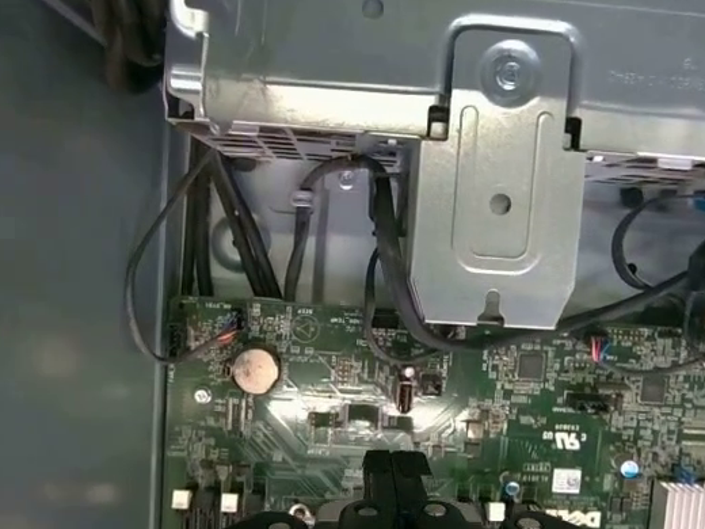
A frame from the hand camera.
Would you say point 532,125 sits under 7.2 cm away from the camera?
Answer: no
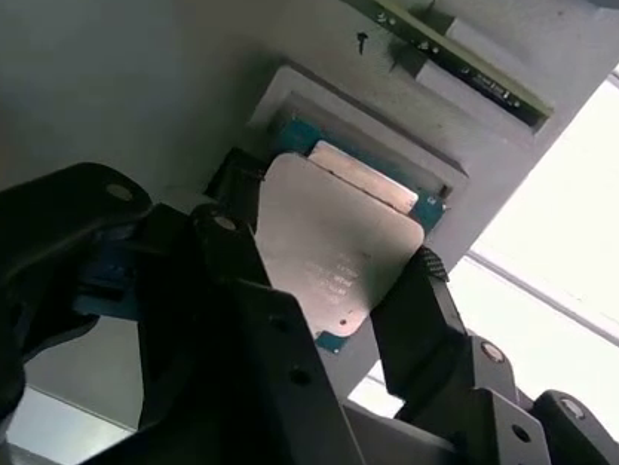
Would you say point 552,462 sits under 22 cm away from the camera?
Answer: yes
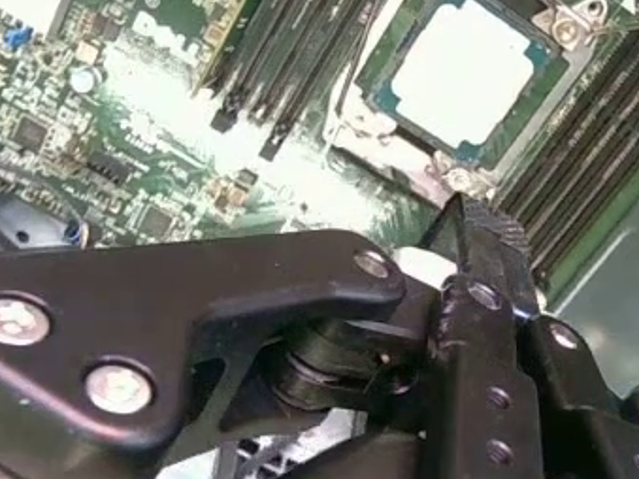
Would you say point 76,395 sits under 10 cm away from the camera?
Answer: yes
